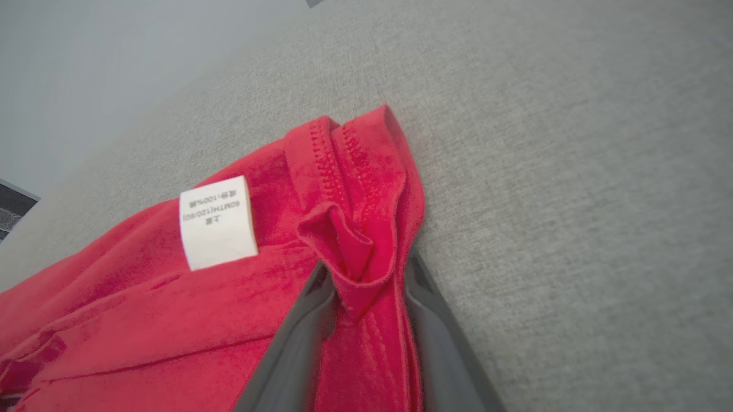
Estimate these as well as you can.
Q: The gripper's maximum opening is 4cm. Is the white care label narrow enough to go between the fingers? Format: JSON
A: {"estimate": true}
Q: Considering only the image's vertical axis, to reach the white care label, which way does the garment at (136,333) need to move? Format: JSON
A: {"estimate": "up"}
